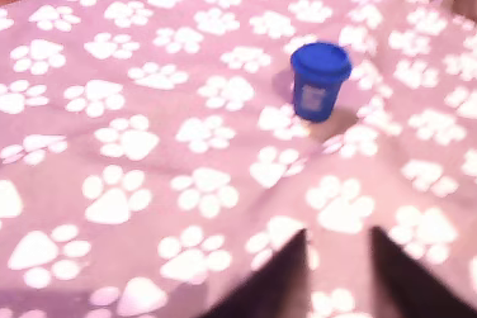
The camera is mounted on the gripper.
distance camera the paw-print tablecloth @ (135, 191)
Round it. 28 centimetres.
What is the true length of the coffee capsule, not its size in pixels? Round it. 5 centimetres.
how wide the coffee capsule is? Round it. 3 centimetres.
